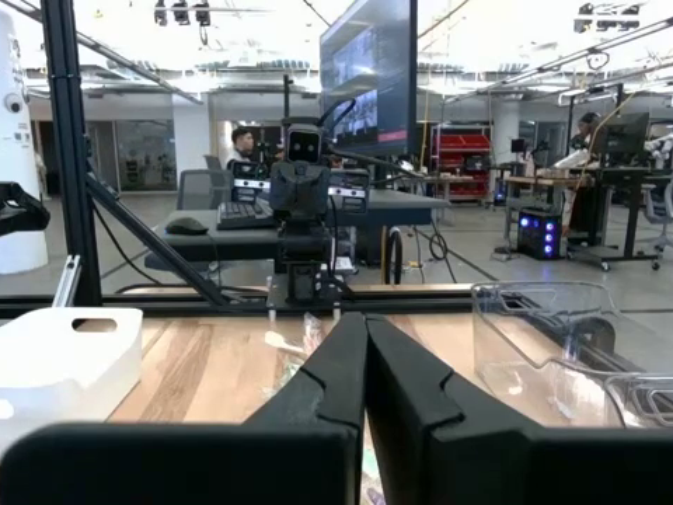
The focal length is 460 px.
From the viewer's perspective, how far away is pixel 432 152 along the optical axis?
568.6 cm

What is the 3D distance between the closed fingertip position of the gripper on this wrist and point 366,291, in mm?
741

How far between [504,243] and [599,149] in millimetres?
1300

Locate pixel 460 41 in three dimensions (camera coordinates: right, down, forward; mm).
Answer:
(1411, -2406, 5221)

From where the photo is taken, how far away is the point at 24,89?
11.618ft

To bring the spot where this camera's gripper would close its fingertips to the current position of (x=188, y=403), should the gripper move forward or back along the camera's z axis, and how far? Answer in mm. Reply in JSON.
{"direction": "forward", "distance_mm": 379}

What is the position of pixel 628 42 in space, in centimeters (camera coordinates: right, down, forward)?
(325.4, -233.6, 514.4)

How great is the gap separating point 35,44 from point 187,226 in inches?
153.11

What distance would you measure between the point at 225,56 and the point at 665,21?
4.73 meters

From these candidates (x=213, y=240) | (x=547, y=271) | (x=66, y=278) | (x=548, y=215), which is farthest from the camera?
(x=548, y=215)

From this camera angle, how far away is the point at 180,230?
1134 millimetres

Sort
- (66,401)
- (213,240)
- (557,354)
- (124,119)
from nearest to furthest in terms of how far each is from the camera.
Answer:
(66,401)
(557,354)
(213,240)
(124,119)

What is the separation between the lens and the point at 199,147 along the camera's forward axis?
5.23 meters

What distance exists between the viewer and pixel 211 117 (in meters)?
5.24

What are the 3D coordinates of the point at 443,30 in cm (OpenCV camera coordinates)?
(121.2, -252.0, 518.6)

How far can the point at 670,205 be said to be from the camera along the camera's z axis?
447.2 centimetres

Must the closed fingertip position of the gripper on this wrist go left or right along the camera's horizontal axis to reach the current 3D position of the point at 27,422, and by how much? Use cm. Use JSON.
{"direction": "left", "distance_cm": 26.6}

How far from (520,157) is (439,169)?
0.96m

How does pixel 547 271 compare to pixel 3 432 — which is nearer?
pixel 3 432

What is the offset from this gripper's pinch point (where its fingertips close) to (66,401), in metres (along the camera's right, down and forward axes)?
(-0.233, 0.106, 0.261)

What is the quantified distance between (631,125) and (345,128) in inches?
157.58

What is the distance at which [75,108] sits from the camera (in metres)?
0.68

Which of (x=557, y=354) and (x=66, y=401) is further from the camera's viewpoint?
(x=557, y=354)

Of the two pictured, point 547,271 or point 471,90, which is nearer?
point 547,271

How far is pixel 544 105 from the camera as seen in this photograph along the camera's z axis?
5531 millimetres

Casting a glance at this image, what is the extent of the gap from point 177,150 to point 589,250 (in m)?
4.52

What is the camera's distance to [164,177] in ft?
17.19
